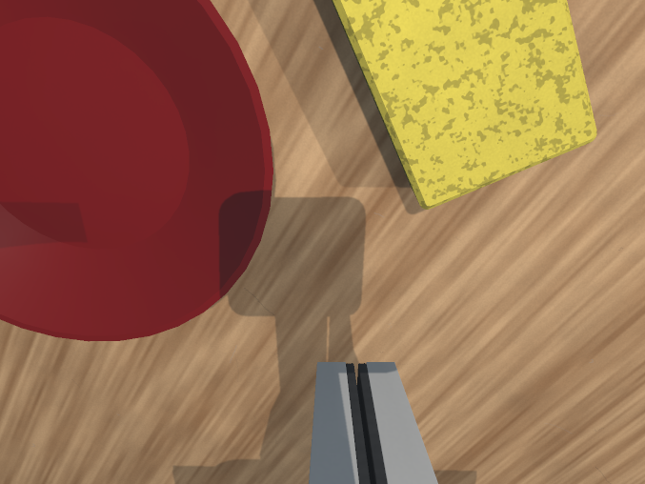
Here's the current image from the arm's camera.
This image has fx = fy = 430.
lateral correction for point 165,36 ... left
point 231,404 L/R of the fingertips ... left
the sponge located at 467,70 side relative to gripper (left/right) ... right
jaw tip to the plate located at 108,151 distance (meters) ... 0.133
point 260,141 fingertip range (meters) ... 0.087
